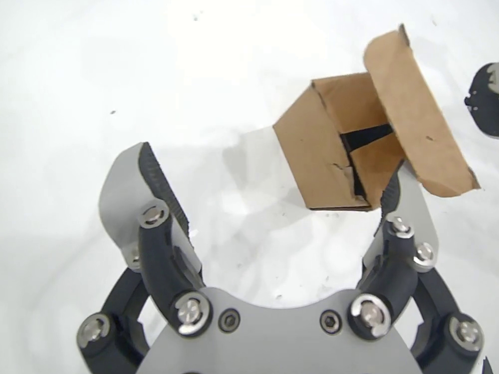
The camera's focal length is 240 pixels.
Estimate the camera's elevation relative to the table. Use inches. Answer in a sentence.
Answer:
The lens's height over the table is 7.7 inches.
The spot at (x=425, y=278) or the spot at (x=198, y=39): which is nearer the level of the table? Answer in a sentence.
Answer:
The one that's lower is the spot at (x=198, y=39).
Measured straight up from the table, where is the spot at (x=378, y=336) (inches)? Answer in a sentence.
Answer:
The spot at (x=378, y=336) is 5.7 inches above the table.
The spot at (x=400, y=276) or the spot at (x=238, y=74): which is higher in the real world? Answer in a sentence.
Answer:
Of the spot at (x=400, y=276) and the spot at (x=238, y=74), the spot at (x=400, y=276) is higher.
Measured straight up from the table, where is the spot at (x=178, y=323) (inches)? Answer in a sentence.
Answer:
Relative to the table, the height of the spot at (x=178, y=323) is 5.1 inches.
